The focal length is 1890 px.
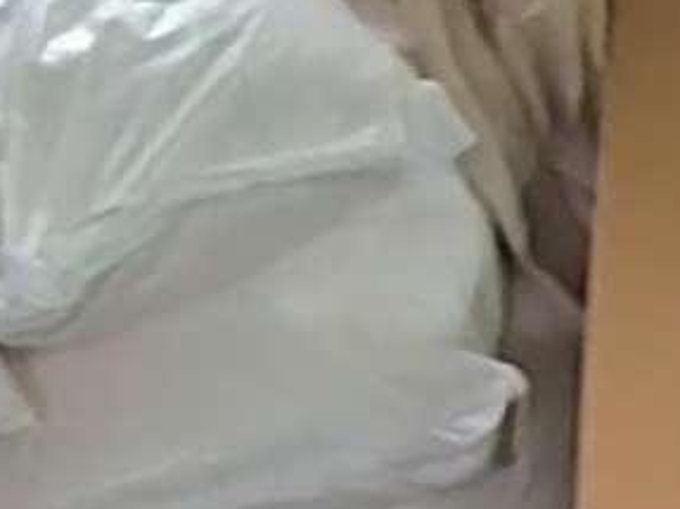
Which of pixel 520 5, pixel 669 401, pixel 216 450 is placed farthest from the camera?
pixel 520 5

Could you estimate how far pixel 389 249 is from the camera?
1.373 metres

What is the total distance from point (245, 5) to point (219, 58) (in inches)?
1.90

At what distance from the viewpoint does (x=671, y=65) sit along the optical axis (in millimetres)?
1669

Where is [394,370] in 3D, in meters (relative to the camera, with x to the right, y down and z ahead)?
(0.039, 0.084, 1.378)

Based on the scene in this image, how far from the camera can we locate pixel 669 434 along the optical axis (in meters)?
1.241

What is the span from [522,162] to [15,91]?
46.6 centimetres

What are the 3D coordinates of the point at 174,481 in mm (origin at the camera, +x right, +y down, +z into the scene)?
(-124, 170, 1409)

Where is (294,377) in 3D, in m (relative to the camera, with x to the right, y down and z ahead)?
(-0.033, 0.090, 1.385)

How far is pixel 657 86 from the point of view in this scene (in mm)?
1658

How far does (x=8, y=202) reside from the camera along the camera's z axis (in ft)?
4.416

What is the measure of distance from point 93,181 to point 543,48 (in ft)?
1.441

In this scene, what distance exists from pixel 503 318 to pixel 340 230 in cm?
21.1

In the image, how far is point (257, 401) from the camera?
54.70 inches

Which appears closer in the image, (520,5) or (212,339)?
(212,339)

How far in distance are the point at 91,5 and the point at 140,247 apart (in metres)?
0.210

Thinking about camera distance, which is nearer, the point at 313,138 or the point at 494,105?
the point at 313,138

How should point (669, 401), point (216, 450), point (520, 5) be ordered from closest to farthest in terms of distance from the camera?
point (669, 401), point (216, 450), point (520, 5)

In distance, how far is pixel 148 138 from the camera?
1.360m

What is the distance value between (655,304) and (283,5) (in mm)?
339

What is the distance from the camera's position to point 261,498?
1.412m

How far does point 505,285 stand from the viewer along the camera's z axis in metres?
1.543
